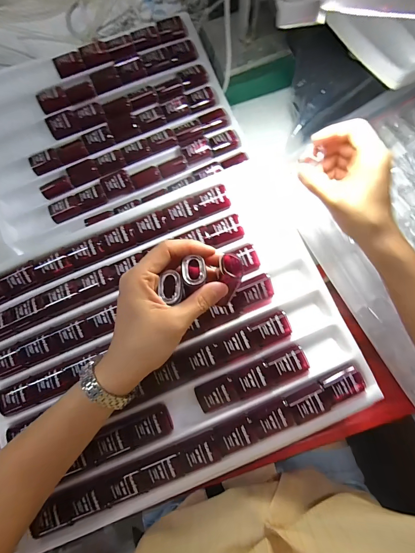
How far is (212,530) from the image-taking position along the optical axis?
0.284 m

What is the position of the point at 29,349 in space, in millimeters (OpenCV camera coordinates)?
(-197, 81, 314)

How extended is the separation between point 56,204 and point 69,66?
0.704 ft

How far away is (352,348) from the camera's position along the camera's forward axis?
0.303 metres

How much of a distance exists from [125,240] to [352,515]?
365 mm

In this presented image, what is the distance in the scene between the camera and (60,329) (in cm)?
31.8

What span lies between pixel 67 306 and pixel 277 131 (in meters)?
0.416

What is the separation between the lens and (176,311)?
22.4cm

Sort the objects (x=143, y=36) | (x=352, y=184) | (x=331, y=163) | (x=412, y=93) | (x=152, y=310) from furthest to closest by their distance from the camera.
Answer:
(x=143, y=36) → (x=412, y=93) → (x=331, y=163) → (x=352, y=184) → (x=152, y=310)

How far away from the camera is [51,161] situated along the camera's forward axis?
1.457 feet

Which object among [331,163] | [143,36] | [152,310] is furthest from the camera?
[143,36]

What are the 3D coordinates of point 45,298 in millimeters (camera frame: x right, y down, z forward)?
(-186, 26, 329)

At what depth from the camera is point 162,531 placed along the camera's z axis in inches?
11.56

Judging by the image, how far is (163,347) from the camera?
0.739 ft

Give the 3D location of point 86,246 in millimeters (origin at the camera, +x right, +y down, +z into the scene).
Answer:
(-142, -34, 340)

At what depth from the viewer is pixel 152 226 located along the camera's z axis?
0.341 m

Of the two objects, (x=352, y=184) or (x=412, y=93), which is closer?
(x=352, y=184)

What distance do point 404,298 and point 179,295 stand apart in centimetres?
22.9

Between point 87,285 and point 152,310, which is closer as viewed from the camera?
point 152,310

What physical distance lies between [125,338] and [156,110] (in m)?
0.383

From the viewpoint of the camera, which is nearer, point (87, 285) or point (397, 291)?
point (397, 291)

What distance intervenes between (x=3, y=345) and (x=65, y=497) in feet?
0.566

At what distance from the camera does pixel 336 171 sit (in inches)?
12.62
